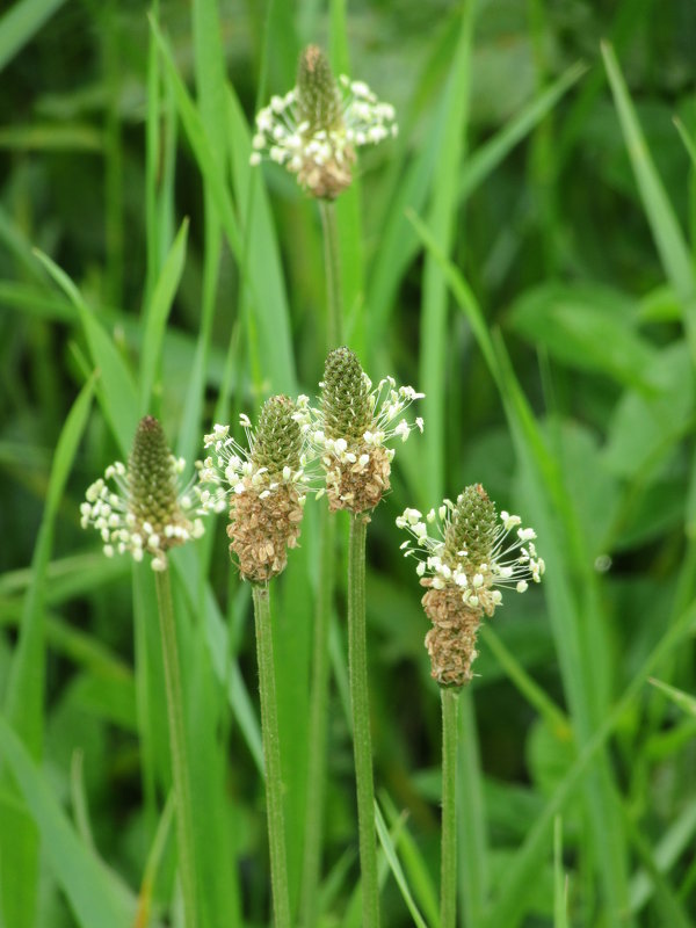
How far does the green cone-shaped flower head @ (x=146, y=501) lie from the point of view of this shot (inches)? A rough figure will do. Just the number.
9
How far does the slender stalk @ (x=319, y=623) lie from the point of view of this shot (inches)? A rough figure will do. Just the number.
10
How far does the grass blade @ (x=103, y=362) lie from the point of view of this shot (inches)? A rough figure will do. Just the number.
11
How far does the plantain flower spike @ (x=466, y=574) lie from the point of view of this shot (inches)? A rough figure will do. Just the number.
8
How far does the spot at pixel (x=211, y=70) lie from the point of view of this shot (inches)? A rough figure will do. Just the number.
11
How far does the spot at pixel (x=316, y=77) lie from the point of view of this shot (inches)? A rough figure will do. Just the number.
11
